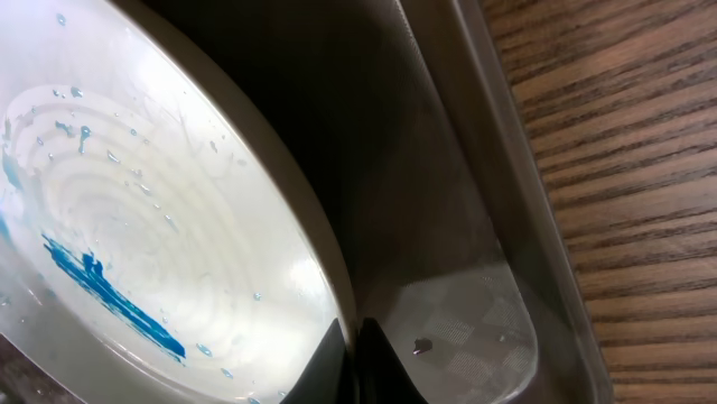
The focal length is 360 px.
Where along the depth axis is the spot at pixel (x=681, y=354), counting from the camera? Looks like 8.8 cm.
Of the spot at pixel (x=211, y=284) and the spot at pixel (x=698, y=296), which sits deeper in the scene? The spot at pixel (x=211, y=284) is further.
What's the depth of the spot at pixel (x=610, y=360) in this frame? 9.5 cm from the camera.
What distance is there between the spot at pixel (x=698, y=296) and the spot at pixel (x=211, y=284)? 12.9 cm
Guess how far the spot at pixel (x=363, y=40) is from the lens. Roughly 7.9 cm from the viewpoint.
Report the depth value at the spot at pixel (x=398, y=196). Estimated at 9.3 cm.
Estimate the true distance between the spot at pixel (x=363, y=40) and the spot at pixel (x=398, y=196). I'd say 3.8 cm.
